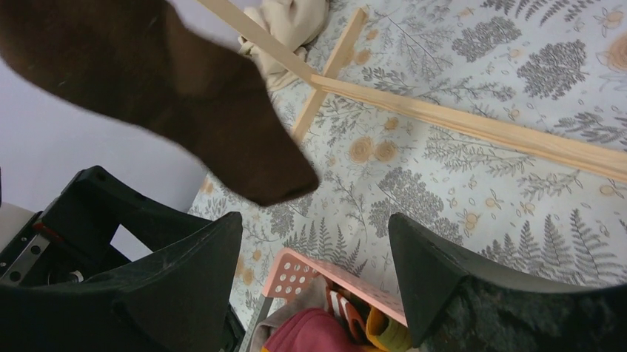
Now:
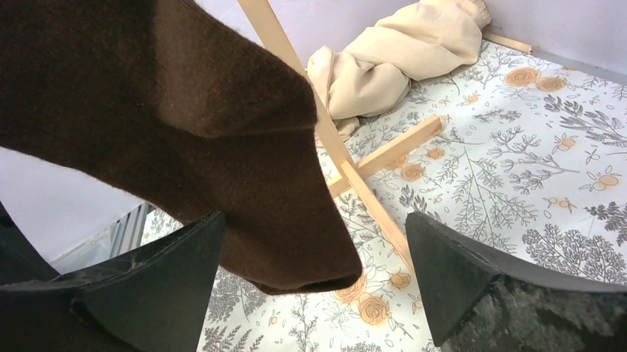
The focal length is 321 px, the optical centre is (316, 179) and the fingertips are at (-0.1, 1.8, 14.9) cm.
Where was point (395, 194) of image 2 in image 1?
[359, 77]
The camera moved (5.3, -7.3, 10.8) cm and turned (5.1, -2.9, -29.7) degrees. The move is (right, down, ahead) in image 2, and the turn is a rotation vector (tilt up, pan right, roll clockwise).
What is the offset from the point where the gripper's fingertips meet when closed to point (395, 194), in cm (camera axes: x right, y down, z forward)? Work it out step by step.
Same point in image 1: (359, 77)
Lens distortion: small
Without the rotation = (359, 77) rotated by (-5.1, 2.9, 29.7) degrees = (411, 144)
Parallax in y = 144 − 194 = -50 px
Pixels from centre = 144 − 179 = -35 px
Depth = (focal length × move down − pixels from centre × move ahead) ÷ parallax = (321 × (-7.3) − (-35) × 10.8) ÷ (-50) = (-2343.3 − (-378)) ÷ (-50) = -1965.3 ÷ (-50) = 39.3 cm
Right of the camera = (x − centre x) × depth ÷ focal length = (395 − 316) × 39.3 ÷ 321 = 9.7 cm
Down from the camera = (y − centre y) × depth ÷ focal length = (194 − 179) × 39.3 ÷ 321 = 1.8 cm
From the fingertips = (right, down, depth) − fingertips = (9.7, 1.8, 39.3) − (-0.1, 1.8, 14.9) = (9.8, 0.0, 24.4) cm
Would closing now pinch that exact spot? no
